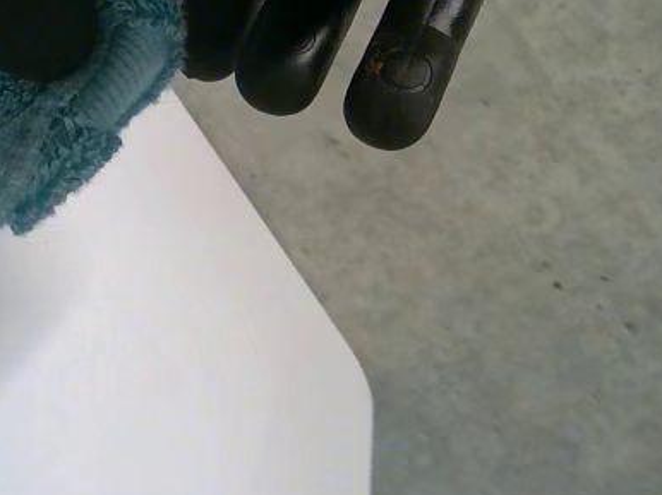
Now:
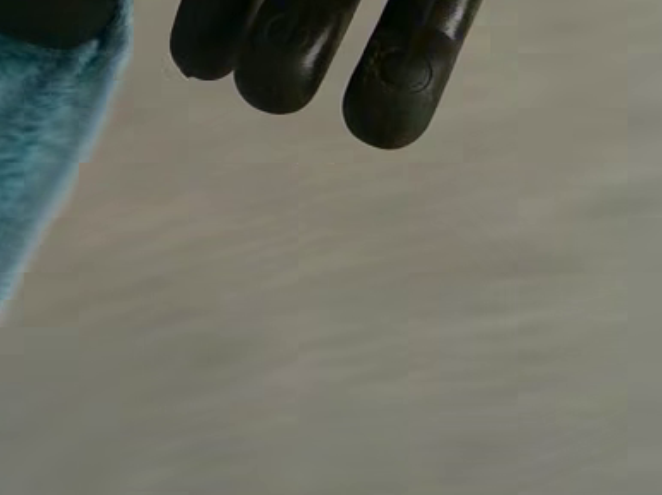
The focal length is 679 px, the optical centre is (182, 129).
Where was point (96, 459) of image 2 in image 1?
[573, 427]
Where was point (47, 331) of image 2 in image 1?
[494, 304]
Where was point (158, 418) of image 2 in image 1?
[631, 375]
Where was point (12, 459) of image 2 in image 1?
[485, 436]
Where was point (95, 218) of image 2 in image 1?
[518, 186]
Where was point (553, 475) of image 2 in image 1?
out of view
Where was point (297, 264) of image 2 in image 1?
out of view
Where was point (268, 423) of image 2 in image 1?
out of view
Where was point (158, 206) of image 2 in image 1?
[580, 160]
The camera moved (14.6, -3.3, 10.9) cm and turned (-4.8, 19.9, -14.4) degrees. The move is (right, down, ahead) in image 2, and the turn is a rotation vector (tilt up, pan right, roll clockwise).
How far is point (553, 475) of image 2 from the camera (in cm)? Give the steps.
In image 1: out of view, so can't triangulate
Estimated depth ≈ 66.6 cm
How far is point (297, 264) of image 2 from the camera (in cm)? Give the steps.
In image 1: out of view, so can't triangulate
Estimated depth ≈ 61.1 cm
